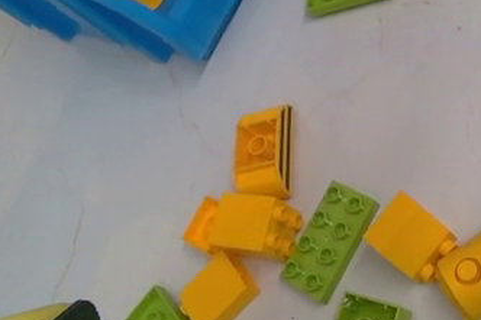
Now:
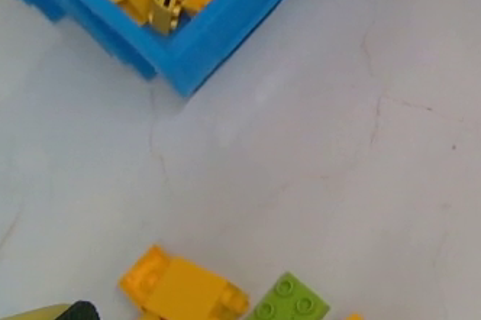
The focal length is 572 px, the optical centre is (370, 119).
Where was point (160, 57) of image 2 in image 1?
[163, 25]
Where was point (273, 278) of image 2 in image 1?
[320, 192]
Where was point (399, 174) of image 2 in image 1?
[413, 68]
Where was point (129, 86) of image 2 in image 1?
[149, 73]
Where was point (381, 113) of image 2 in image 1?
[383, 20]
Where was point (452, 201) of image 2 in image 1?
[470, 76]
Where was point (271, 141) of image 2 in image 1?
[288, 77]
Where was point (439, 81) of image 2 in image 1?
out of view
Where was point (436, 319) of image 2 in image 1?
out of view
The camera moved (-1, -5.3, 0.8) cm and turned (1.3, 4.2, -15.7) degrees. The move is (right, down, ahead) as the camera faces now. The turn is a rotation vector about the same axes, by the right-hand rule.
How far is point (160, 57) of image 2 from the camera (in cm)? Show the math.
Match in image 1: (163, 25)
Lens distortion: small
Corrected for the turn = (163, 25) rotated by (-1.3, -4.2, 15.7) degrees = (148, -24)
Parallax in y = -24 - 57 = -81 px
Pixels from centre = -24 - 119 = -143 px
Depth = (focal length × move down - pixels from centre × move ahead) / parallax = (572 × (-5.3) - (-143) × 0.8) / (-81) = (-3031.6 - (-114.4)) / (-81) = -2917.2 / (-81) = 36.0 cm
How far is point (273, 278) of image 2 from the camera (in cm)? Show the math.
Match in image 1: (320, 192)
Lens distortion: small
Corrected for the turn = (320, 192) rotated by (-1.3, -4.2, 15.7) degrees = (258, 184)
Parallax in y = 184 - 278 = -94 px
Pixels from centre = 184 - 119 = 65 px
Depth = (focal length × move down - pixels from centre × move ahead) / parallax = (572 × (-5.3) - 65 × 0.8) / (-94) = (-3031.6 - 52) / (-94) = -3083.6 / (-94) = 32.8 cm
